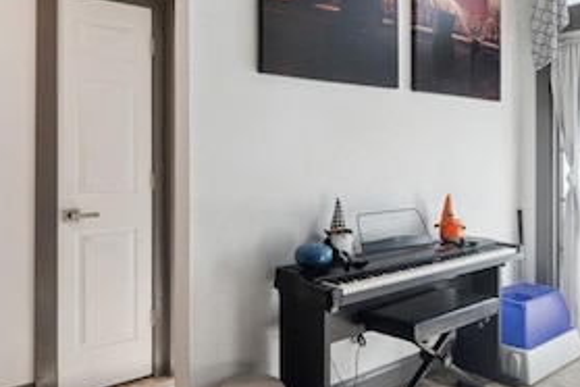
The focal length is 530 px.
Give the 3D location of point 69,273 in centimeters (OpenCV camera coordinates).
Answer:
(-114, 41, 323)

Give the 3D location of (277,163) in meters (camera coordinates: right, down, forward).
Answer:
(-0.03, -0.15, 2.61)

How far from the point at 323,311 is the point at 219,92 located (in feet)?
3.45

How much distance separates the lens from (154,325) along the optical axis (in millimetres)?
3509

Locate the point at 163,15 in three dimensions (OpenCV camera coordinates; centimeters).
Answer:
(-73, -110, 338)

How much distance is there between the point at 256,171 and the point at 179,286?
1.94 ft

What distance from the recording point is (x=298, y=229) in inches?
106

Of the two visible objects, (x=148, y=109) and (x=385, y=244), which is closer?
(x=385, y=244)

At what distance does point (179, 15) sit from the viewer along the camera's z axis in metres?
2.34

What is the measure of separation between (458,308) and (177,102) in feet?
5.16

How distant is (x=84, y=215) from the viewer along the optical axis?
3.23 metres

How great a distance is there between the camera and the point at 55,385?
10.6 feet

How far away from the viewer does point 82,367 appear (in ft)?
10.8

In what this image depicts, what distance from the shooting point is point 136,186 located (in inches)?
133

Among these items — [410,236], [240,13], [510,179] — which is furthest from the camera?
[510,179]

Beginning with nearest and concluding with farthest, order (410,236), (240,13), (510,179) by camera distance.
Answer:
(240,13) < (410,236) < (510,179)

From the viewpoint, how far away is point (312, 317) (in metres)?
2.33

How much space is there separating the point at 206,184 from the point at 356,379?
1.40 metres

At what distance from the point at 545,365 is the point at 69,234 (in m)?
2.83

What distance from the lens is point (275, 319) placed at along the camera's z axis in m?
2.63

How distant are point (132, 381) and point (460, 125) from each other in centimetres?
254

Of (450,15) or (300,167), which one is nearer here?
(300,167)

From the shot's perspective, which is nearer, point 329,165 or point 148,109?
point 329,165
